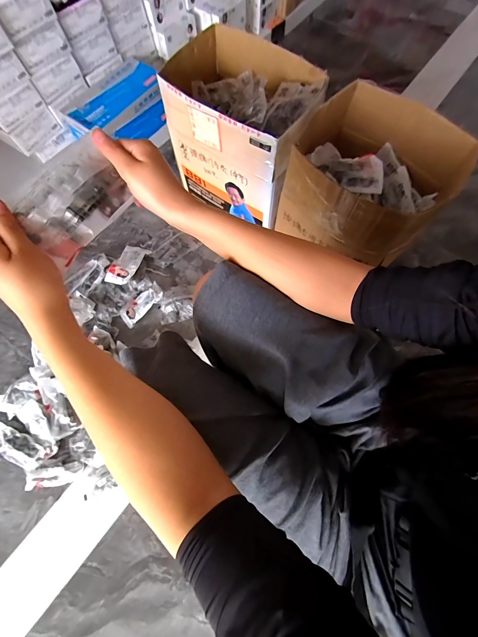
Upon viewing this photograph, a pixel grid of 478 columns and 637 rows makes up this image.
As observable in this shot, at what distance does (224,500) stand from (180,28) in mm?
1276

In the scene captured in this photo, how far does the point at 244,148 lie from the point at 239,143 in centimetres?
1.4

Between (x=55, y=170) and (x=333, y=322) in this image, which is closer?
(x=55, y=170)

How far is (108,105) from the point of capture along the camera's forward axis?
0.83 metres

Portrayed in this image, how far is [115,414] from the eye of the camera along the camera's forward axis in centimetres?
24.9

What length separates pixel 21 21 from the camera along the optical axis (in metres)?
0.66

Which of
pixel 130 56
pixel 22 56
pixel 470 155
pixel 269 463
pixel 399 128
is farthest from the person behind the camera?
pixel 130 56

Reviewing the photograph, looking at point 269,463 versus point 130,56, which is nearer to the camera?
point 269,463

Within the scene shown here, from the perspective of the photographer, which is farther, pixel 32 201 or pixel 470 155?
pixel 470 155

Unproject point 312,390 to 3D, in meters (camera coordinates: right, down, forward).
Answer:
(0.085, 0.083, 0.340)

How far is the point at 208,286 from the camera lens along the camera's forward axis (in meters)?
0.33

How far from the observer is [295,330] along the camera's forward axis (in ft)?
1.08

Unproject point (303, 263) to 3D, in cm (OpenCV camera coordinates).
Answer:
(7.1, -6.2, 32.5)

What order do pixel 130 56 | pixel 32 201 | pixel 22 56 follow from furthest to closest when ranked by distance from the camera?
pixel 130 56 > pixel 22 56 > pixel 32 201

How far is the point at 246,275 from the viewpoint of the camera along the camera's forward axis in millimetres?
332

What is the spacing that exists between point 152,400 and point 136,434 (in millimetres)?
36

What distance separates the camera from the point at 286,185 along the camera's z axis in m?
0.61

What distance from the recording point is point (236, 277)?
32.7 cm

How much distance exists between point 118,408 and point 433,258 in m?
0.92

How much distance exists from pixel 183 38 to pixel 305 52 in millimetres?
568

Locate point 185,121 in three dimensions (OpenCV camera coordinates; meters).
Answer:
(-0.115, -0.427, 0.631)

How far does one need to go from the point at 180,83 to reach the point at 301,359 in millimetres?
693

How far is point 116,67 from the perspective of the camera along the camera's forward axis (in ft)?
2.88
